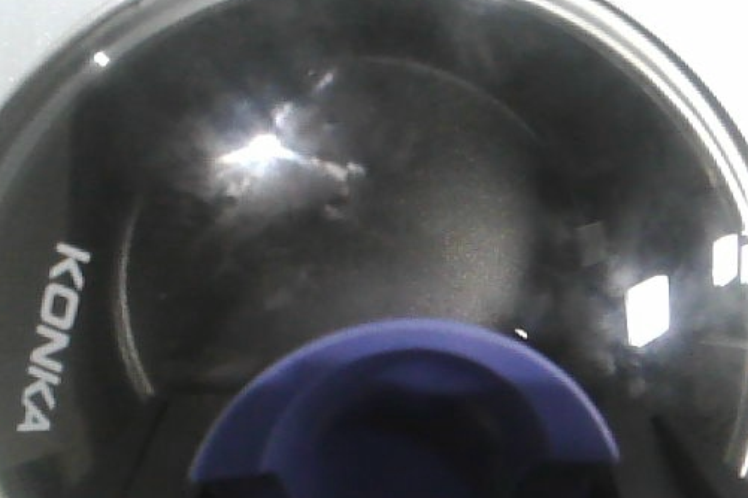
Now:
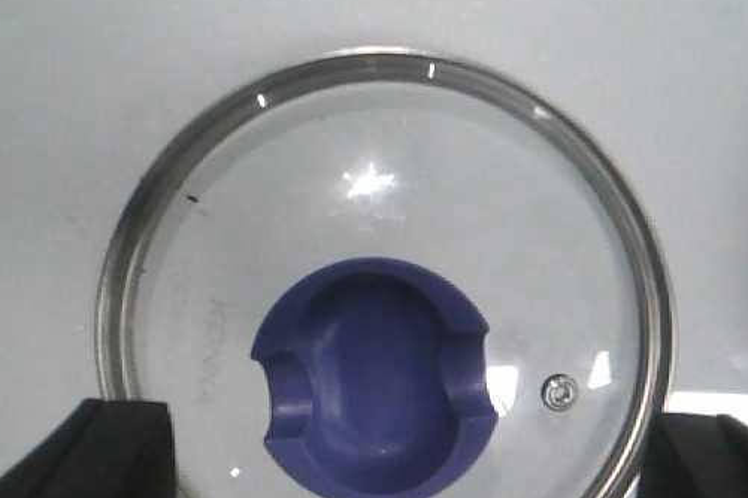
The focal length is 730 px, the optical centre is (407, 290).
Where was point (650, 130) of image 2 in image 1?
out of view
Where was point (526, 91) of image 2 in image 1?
out of view
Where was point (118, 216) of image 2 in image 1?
out of view
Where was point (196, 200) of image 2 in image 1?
out of view
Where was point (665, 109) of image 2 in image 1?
out of view
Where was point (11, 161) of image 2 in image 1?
out of view
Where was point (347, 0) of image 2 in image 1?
out of view
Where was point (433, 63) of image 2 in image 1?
out of view
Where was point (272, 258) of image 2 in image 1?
out of view
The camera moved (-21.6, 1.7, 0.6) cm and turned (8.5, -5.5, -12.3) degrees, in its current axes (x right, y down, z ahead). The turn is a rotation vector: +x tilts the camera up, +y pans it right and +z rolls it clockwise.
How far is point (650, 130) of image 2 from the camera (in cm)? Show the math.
In image 1: out of view, so can't triangulate
Estimated depth ≈ 22.1 cm
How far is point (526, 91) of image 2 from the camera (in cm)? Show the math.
In image 1: out of view, so can't triangulate
Estimated depth ≈ 21.5 cm
